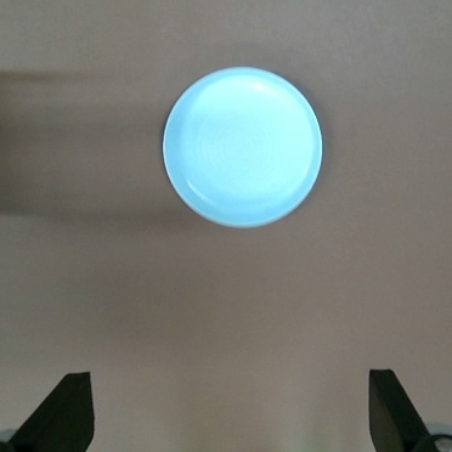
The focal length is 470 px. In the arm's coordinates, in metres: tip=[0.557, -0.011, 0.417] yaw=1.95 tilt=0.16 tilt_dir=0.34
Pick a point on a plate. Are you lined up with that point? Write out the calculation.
Plate: at (243, 146)
Spot straight below the gripper: (251, 163)
Gap right in the image: about -0.009 m
Gap up in the image: about 0.022 m
Image right, in the arm's axes = (cos(yaw), sin(yaw)) = (cos(1.95), sin(1.95)) = (-0.370, 0.929)
Image up, in the arm's axes = (-sin(yaw), cos(yaw)) = (-0.929, -0.370)
Move = gap right * image right + gap up * image up = -0.009 * (-0.370, 0.929) + 0.022 * (-0.929, -0.370) = (-0.017, -0.017) m
Goal = tip + move = (0.557, -0.011) + (-0.017, -0.017) = (0.540, -0.028) m
Distance to move = sqrt((-0.017)^2 + (-0.017)^2) = 0.024 m
Lined up (within 0.02 m)? 0.024 >= 0.02, so no
